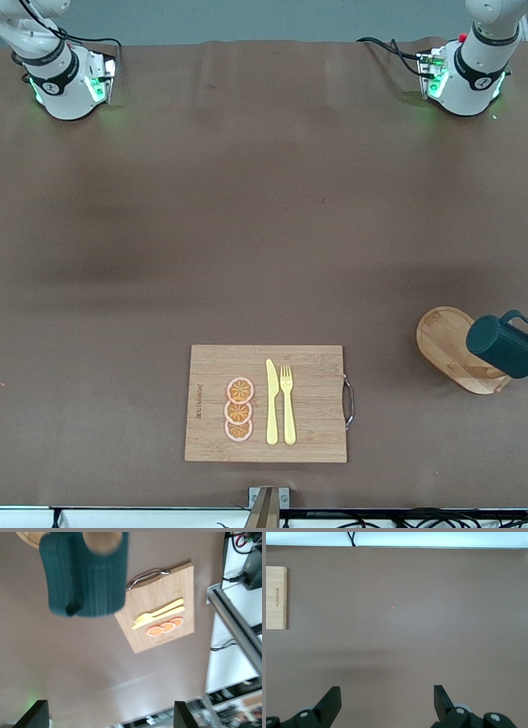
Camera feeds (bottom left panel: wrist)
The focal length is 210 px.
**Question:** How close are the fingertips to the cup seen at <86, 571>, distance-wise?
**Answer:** 0.125 meters

